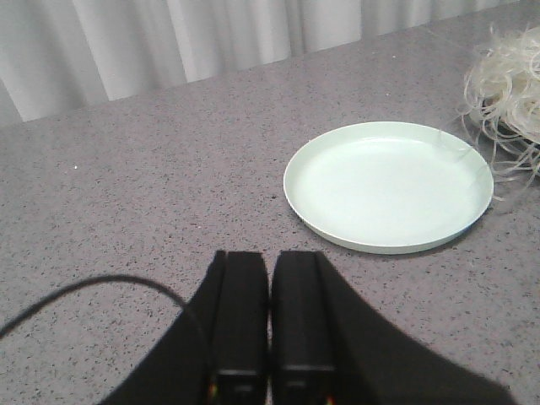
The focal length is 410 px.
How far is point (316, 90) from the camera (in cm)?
59.8
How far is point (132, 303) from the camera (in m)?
0.338
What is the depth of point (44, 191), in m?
0.486
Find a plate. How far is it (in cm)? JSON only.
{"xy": [380, 187], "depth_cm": 40.2}
